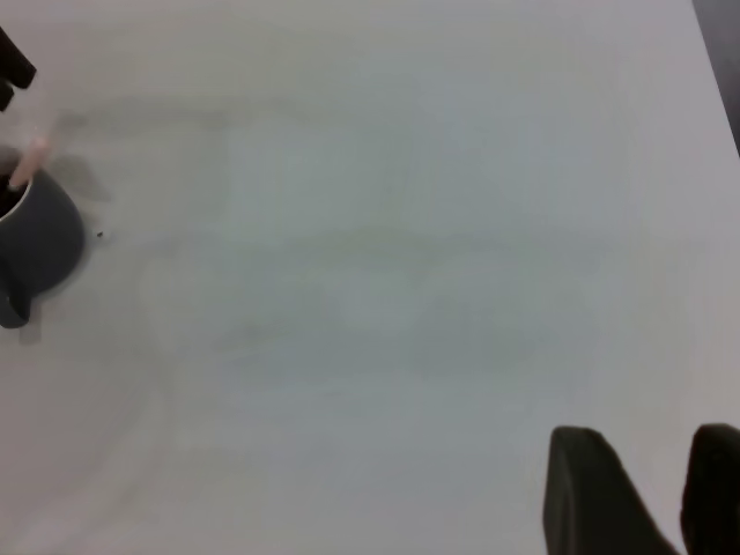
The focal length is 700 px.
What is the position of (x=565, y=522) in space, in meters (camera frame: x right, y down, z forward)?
(0.026, 0.031, 0.091)

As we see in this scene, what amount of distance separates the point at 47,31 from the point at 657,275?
584 mm

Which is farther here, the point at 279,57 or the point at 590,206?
the point at 279,57

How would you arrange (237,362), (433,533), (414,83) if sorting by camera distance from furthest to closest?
(414,83)
(237,362)
(433,533)

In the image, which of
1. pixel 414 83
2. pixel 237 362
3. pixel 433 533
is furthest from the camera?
pixel 414 83

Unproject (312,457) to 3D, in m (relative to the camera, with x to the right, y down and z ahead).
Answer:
(-0.034, 0.117, 0.473)

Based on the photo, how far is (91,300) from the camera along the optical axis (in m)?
0.532

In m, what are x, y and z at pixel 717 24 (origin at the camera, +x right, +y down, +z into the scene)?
(0.509, -0.373, 1.020)

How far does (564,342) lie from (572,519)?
1.432 ft

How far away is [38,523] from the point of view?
454 mm

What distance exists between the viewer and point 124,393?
49.6 cm

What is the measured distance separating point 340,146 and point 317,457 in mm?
267

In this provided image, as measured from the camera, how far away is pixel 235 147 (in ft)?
1.971

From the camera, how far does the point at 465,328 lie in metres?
0.517

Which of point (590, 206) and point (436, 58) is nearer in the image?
point (590, 206)

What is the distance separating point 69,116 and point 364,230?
283 mm

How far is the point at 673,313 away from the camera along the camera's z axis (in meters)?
0.522

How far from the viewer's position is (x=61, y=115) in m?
0.618

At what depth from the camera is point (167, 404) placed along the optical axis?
1.614 ft

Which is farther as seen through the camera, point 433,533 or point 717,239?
point 717,239

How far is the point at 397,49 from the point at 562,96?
0.156 metres

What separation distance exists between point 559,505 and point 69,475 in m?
0.443

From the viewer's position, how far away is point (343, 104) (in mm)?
623
